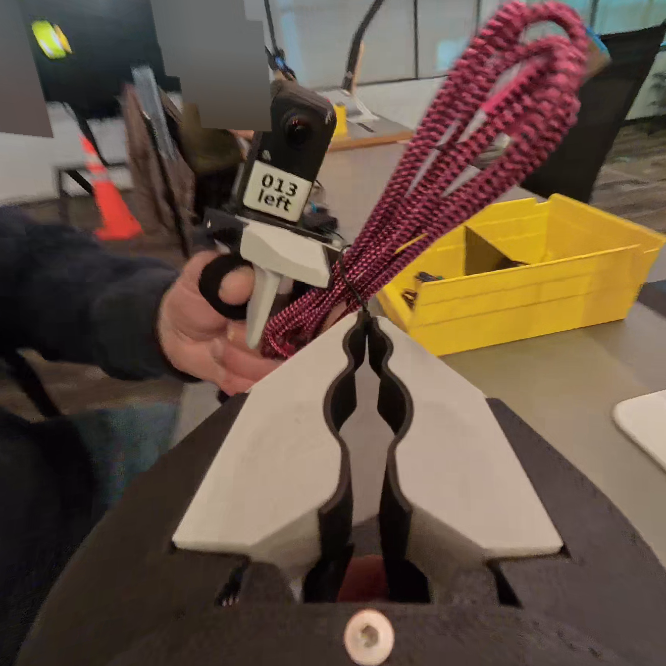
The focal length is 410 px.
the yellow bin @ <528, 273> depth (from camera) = 40.6 centimetres
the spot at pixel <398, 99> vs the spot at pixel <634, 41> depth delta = 379.2 centimetres
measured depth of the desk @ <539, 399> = 37.9 centimetres
